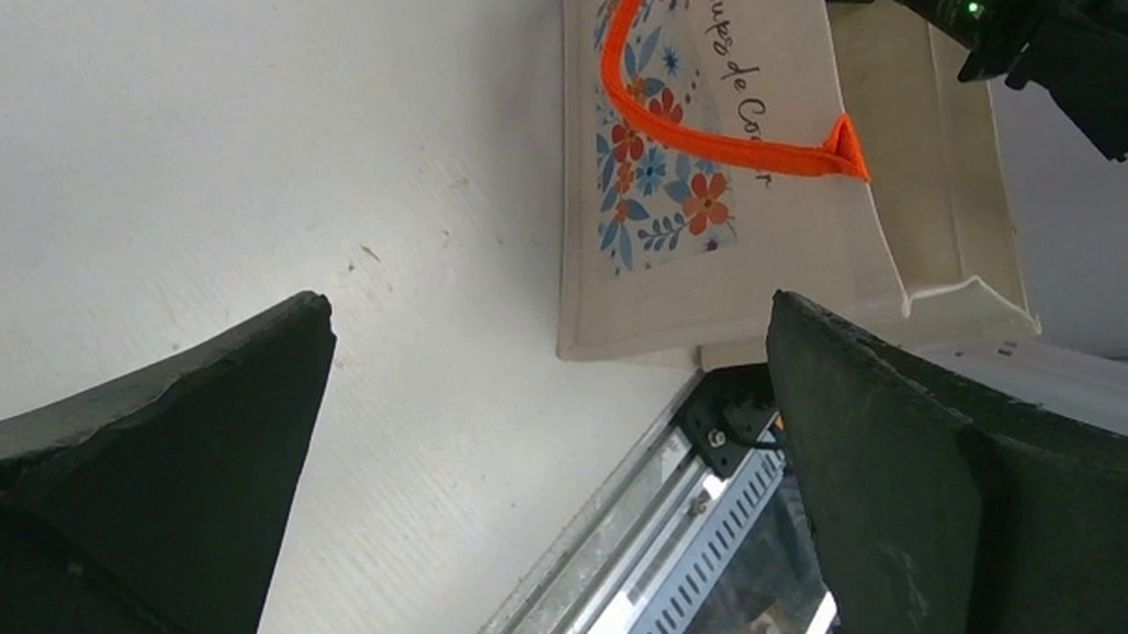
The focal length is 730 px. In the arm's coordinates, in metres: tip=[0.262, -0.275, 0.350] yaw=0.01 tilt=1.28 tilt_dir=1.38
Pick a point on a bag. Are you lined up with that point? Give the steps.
Bag: pixel (692, 217)
Spot straight below the gripper: (239, 405)
Offset right in the image ~ 0.232 m
Offset up in the image ~ 0.122 m
Image right, in the arm's axes = (cos(yaw), sin(yaw)) = (cos(0.01), sin(0.01)) = (1.000, 0.010)
Image up, in the arm's axes = (-sin(yaw), cos(yaw)) = (-0.010, 1.000)
Move = offset right * image right + offset up * image up = 0.232 * (1.000, 0.010) + 0.122 * (-0.010, 1.000) = (0.231, 0.124) m
New position = tip + move = (0.262, -0.275) + (0.231, 0.124) = (0.493, -0.151) m
Length of the move = sqrt(0.231**2 + 0.124**2) = 0.262 m
Lined up (within 0.02 m)? 0.262 >= 0.02, so no
